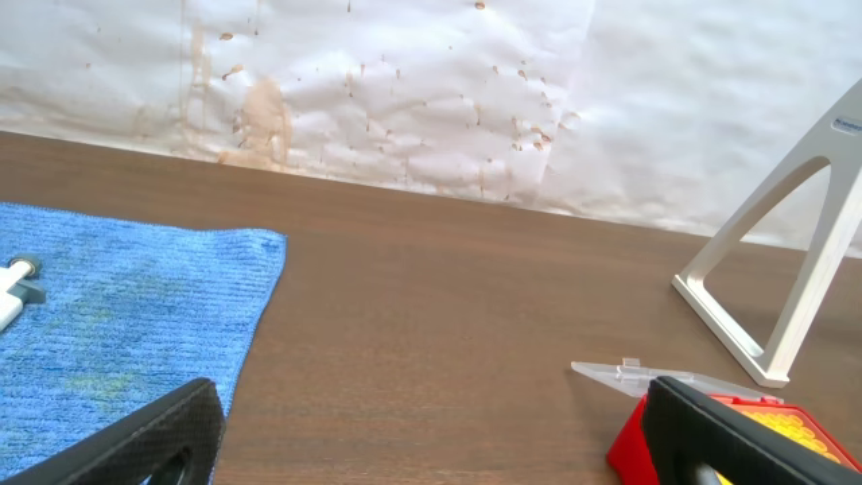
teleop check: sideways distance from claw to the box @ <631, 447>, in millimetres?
124 millimetres right
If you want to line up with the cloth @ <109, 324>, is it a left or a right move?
Left
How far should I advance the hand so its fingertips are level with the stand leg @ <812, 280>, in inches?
Approx. 10.6 inches
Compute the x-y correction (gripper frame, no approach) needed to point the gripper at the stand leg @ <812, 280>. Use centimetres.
32.0 centimetres right and 12.1 centimetres down
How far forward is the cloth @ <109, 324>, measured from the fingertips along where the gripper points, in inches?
Approx. 6.5 inches
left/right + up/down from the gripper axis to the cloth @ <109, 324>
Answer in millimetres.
233 millimetres left and 114 millimetres down
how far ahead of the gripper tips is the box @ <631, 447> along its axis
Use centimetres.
Approx. 12.4 centimetres
